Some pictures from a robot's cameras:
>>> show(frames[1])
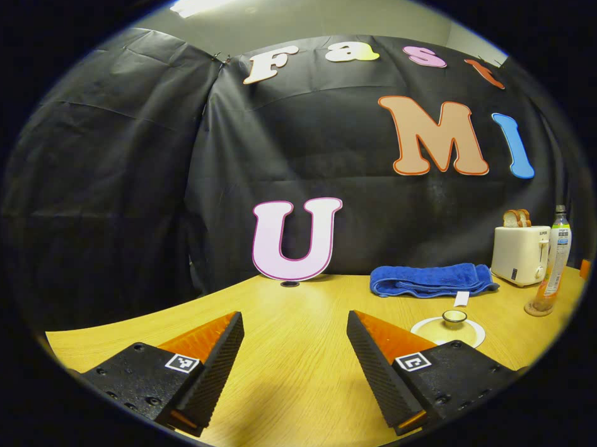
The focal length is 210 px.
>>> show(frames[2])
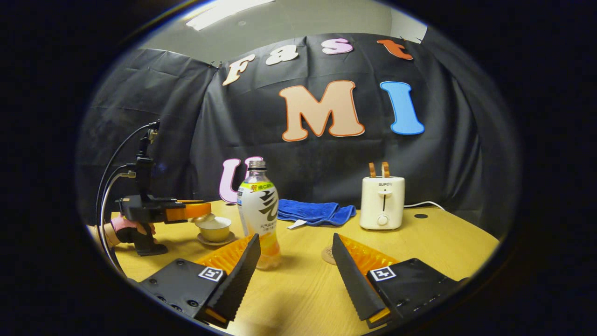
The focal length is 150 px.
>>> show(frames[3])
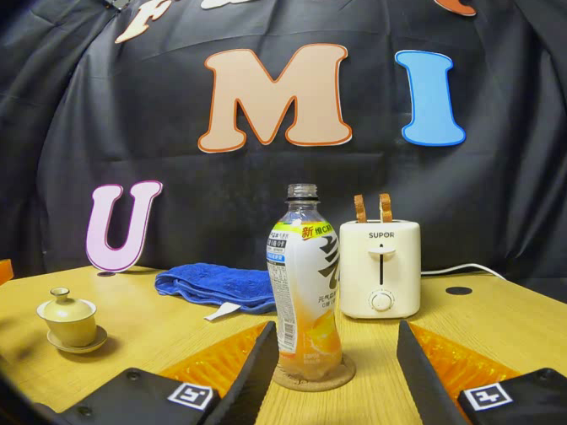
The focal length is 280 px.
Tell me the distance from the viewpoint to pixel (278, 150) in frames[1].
about 717mm
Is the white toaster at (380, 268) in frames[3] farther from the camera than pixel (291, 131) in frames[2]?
no
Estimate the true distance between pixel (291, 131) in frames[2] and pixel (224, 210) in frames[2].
about 553mm
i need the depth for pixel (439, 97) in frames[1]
about 449mm
